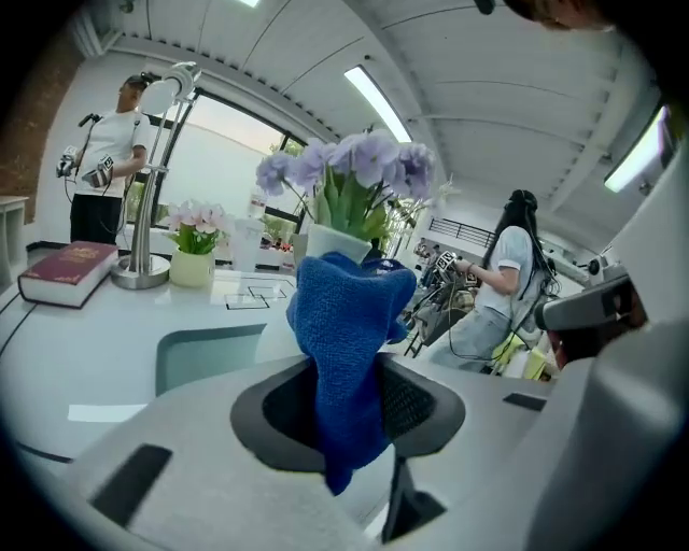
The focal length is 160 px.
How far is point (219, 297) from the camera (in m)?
0.317
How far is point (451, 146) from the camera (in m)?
1.811
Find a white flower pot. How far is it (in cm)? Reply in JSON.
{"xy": [331, 241], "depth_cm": 12.2}
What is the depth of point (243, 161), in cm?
210.4
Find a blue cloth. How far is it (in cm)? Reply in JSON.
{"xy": [347, 339], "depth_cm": 7.4}
